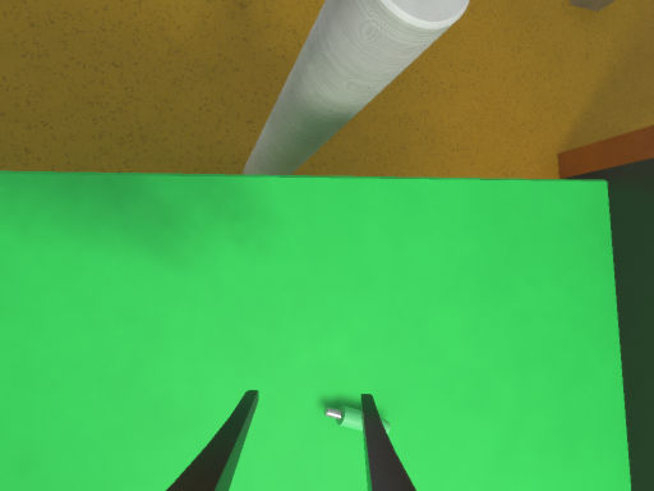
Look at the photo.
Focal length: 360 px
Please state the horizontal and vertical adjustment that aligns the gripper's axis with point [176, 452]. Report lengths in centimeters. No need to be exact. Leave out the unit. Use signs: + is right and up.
[-8, -7]
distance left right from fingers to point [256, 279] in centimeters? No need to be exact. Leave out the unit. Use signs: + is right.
-4
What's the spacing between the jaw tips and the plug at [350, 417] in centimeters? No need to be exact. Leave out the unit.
10
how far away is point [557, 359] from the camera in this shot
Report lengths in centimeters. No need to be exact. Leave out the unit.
30
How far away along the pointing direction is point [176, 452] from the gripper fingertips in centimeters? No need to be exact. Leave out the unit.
5
